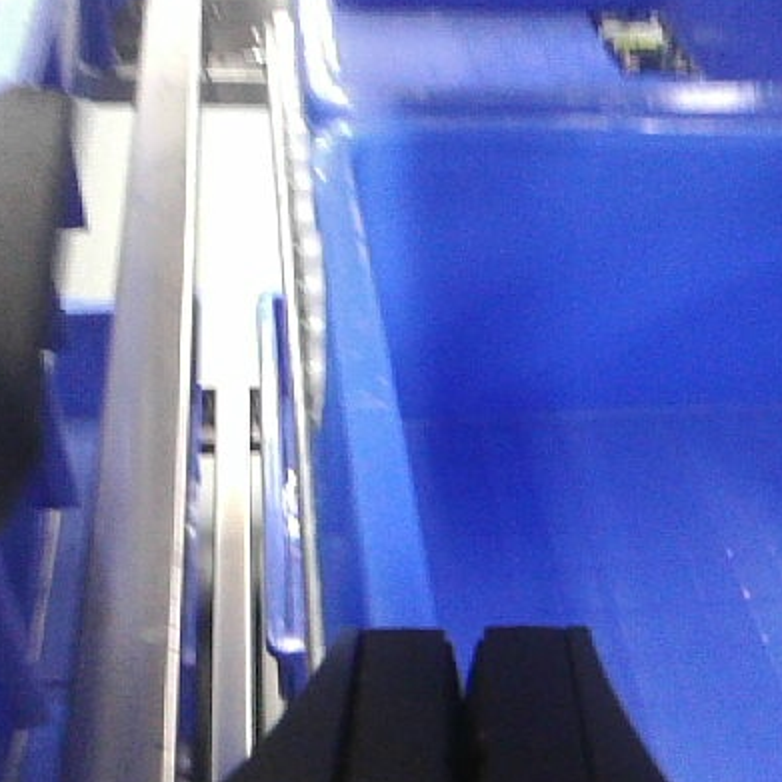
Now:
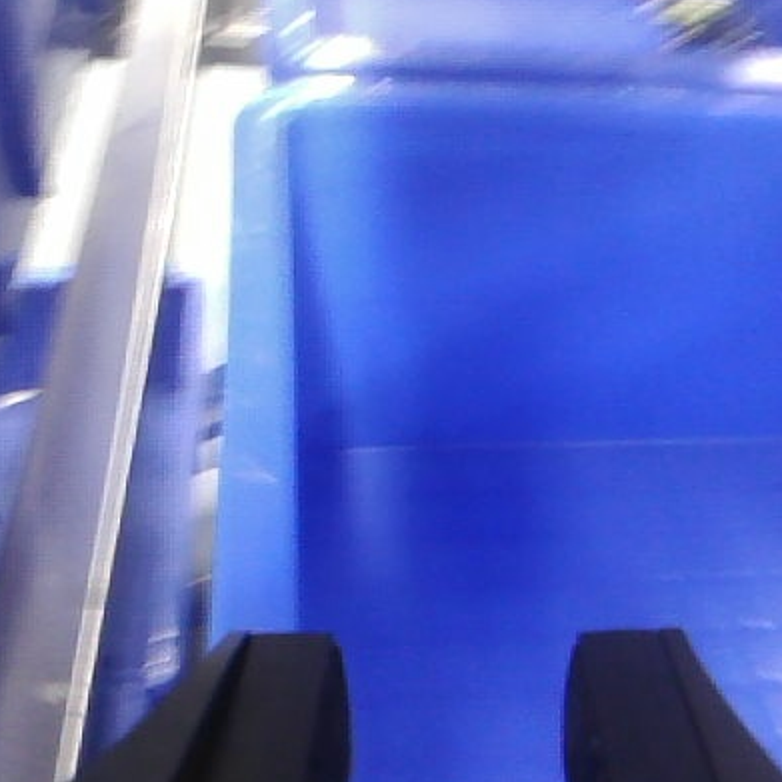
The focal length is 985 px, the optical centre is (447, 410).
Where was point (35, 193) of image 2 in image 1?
[79, 228]
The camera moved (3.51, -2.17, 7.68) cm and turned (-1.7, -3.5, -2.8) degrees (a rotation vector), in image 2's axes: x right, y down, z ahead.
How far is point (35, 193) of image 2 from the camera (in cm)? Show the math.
Match in image 1: (79, 228)
Lens distortion: small
Corrected for the turn = (79, 228) rotated by (1.7, 3.5, 2.8) degrees = (154, 186)
Parallax in x = 154 - 35 = 119 px
Pixels from centre = 154 - 447 = -293 px
Depth = (focal length * move right - pixels from centre * move ahead) / parallax = (985 * 3.51 - (-293) * 7.68) / 119 = (3457.35 - (-2250.24)) / 119 = 5707.59 / 119 = 48.0 cm
